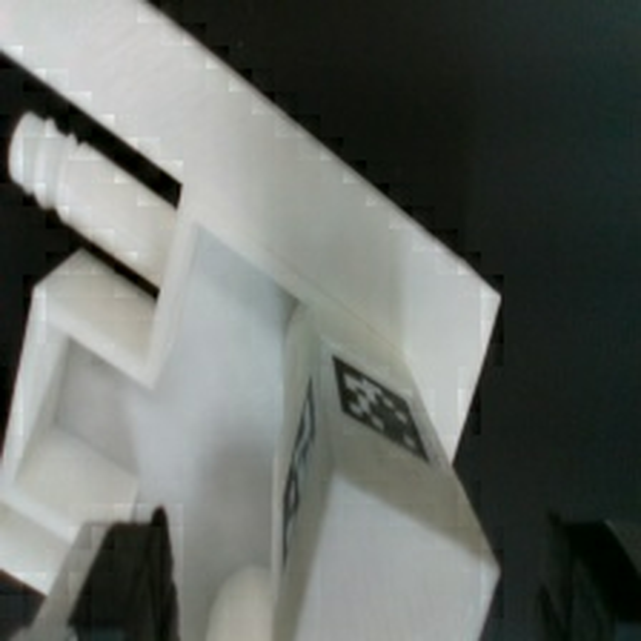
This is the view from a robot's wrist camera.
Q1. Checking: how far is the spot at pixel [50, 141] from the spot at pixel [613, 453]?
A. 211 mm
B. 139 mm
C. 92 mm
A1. A. 211 mm

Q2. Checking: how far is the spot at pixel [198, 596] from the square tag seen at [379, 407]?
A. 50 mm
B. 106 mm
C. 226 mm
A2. B. 106 mm

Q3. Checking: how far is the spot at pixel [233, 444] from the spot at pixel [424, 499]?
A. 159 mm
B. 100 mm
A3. B. 100 mm

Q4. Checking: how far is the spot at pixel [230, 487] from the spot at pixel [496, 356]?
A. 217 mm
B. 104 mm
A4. B. 104 mm

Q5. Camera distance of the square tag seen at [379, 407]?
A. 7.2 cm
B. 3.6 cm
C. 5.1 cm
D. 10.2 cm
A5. D. 10.2 cm

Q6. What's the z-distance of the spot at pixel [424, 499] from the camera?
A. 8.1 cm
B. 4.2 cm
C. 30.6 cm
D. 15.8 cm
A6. A. 8.1 cm

